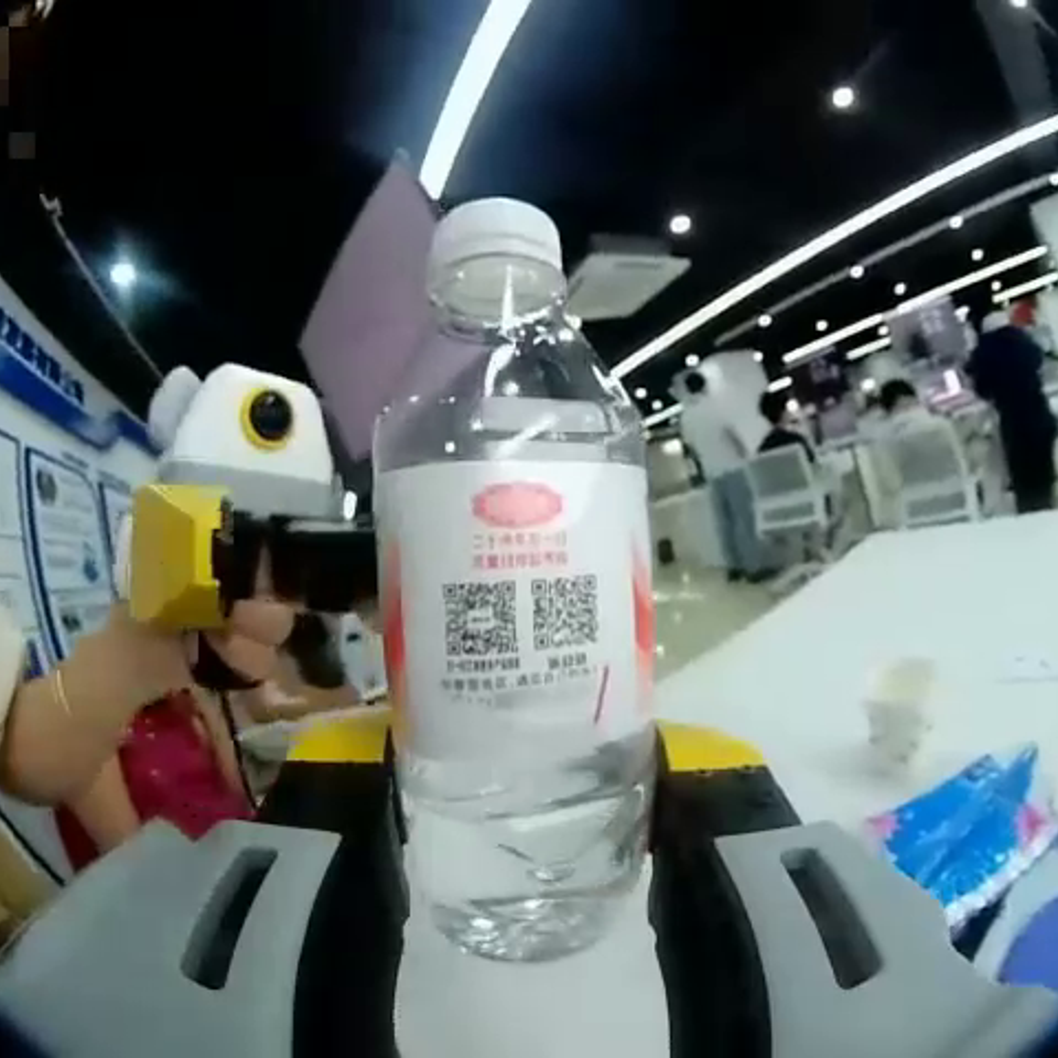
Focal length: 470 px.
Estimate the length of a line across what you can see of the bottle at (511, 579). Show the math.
Real size ~ 5.0 cm
Endpoints: (382, 585), (648, 573)
Size in the image = sqrt((648 - 382)**2 + (585 - 573)**2) = 266 px
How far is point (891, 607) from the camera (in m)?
0.531
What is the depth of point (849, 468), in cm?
290.2
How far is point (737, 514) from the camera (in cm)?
331.9
